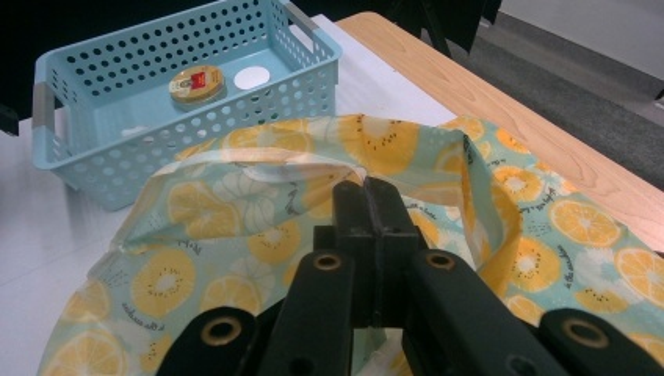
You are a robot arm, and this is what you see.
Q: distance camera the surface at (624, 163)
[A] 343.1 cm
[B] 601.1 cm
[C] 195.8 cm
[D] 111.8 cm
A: D
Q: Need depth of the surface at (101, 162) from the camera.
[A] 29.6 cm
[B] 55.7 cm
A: A
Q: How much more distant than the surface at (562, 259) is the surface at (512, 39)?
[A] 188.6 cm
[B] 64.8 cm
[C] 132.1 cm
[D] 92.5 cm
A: C
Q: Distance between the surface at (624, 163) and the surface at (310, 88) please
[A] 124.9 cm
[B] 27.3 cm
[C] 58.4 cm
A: A
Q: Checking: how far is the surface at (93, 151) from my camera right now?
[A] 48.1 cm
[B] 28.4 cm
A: B
